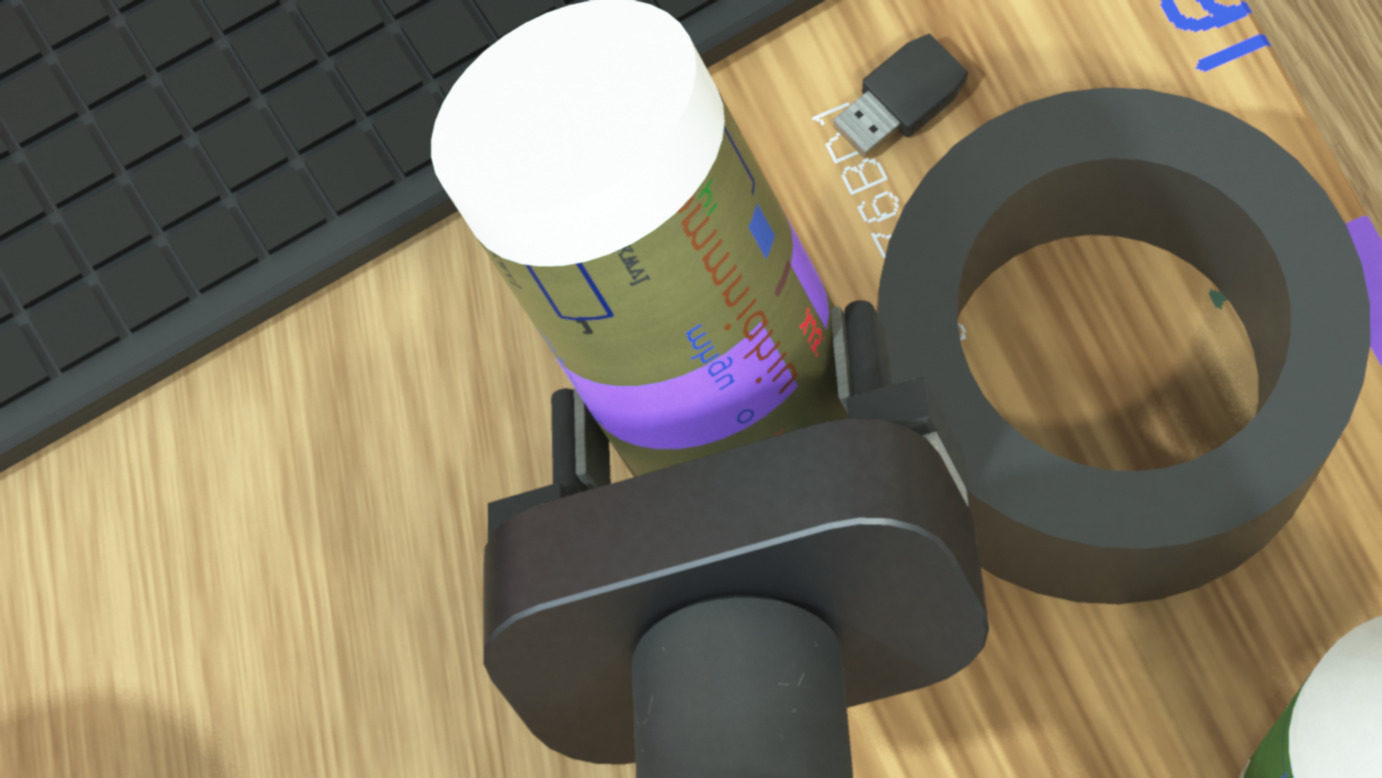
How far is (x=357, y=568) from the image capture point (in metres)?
0.740

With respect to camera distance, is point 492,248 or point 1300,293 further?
point 1300,293

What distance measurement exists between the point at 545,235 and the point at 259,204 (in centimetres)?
18.4

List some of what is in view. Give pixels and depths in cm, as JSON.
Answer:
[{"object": "USB stick", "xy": [902, 95], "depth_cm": 77.1}]

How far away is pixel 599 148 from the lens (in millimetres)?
586

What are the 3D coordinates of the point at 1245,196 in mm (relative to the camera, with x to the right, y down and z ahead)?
(128, -44, 717)

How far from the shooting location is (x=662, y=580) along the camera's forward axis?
589 mm

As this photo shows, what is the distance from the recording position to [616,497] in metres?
0.604

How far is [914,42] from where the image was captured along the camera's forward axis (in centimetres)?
77.5

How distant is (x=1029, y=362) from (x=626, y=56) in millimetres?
191

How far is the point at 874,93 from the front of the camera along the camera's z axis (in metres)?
0.771

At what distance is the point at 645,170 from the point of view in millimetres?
580

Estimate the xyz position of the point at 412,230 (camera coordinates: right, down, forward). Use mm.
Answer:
(-68, -39, 762)

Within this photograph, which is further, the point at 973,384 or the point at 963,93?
the point at 963,93

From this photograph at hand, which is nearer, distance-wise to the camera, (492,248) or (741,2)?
(492,248)

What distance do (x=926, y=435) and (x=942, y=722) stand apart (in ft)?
0.449

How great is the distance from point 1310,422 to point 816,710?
6.89 inches

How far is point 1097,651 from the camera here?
73.2 cm
